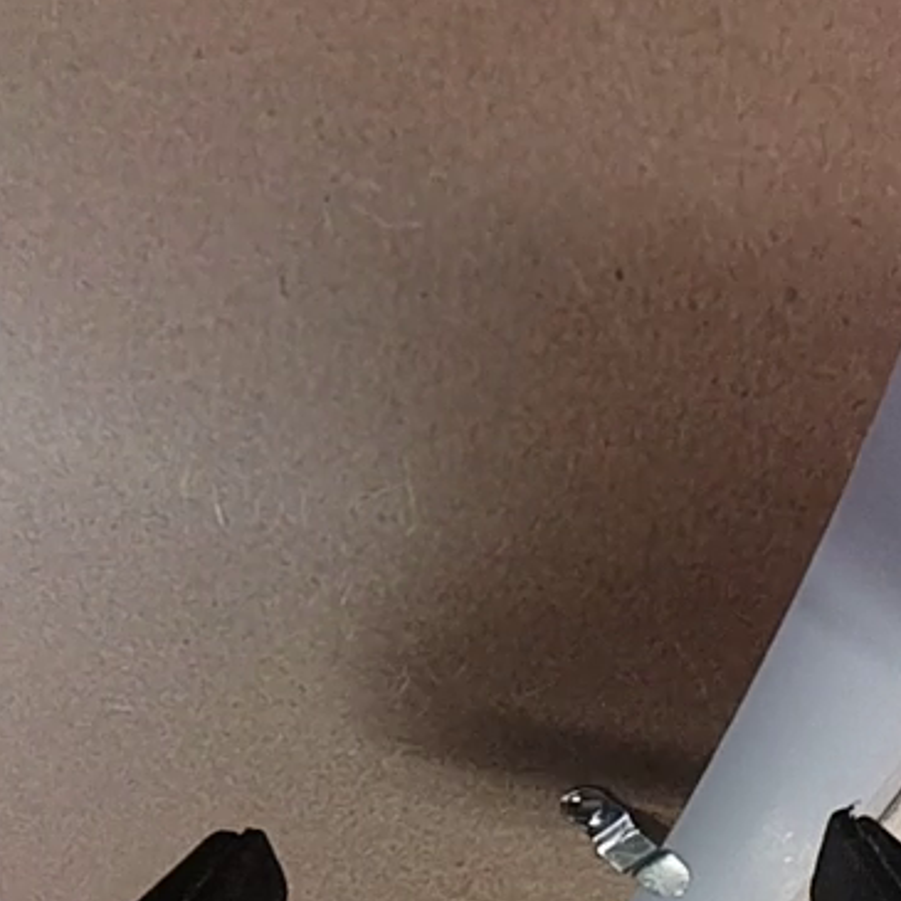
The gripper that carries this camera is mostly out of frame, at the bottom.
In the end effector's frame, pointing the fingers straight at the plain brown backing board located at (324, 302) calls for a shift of 1.0 inches to the left and 2.4 inches up.
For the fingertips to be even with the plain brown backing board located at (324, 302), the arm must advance 1.4 inches.
